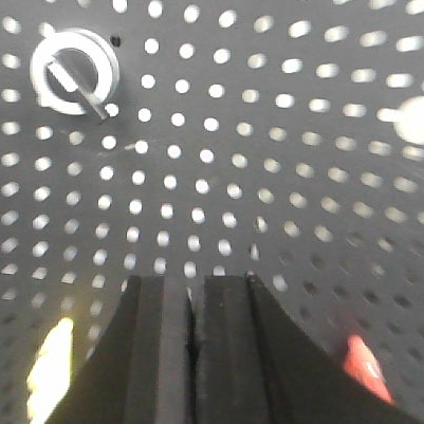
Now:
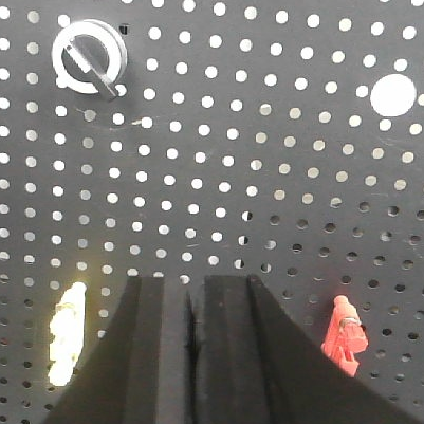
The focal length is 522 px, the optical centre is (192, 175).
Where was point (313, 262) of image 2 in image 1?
[328, 304]
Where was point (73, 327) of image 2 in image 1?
[57, 374]
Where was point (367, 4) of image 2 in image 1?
[396, 17]
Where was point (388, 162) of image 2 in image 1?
[414, 194]
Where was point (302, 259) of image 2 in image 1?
[316, 300]
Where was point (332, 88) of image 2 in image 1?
[354, 110]
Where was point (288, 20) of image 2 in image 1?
[304, 33]
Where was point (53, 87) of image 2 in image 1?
[34, 106]
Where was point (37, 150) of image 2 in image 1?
[16, 177]
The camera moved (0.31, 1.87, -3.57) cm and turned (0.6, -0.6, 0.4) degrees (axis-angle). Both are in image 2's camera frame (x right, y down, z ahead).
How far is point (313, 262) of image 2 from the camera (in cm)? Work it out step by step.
Match in image 1: (328, 304)
Lens distortion: small
With the camera's turn undone = (328, 304) rotated by (-0.6, 0.6, -0.4) degrees = (335, 309)
Parallax in y = 309 - 262 = 47 px
Pixels from centre = 309 - 175 = 134 px
Depth = (focal length * move down - pixels from centre * move ahead) / parallax = (522 * 1.87 - 134 * (-3.57)) / 47 = (976.14 - (-478.38)) / 47 = 1454.52 / 47 = 30.9 cm
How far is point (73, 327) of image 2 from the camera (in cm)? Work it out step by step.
Match in image 1: (57, 374)
Lens distortion: small
With the camera's turn undone = (57, 374) rotated by (-0.6, 0.6, -0.4) degrees = (64, 381)
Parallax in y = 381 - 327 = 54 px
Pixels from centre = 381 - 175 = 206 px
Depth = (focal length * move down - pixels from centre * move ahead) / parallax = (522 * 1.87 - 206 * (-3.57)) / 54 = (976.14 - (-735.42)) / 54 = 1711.56 / 54 = 31.7 cm
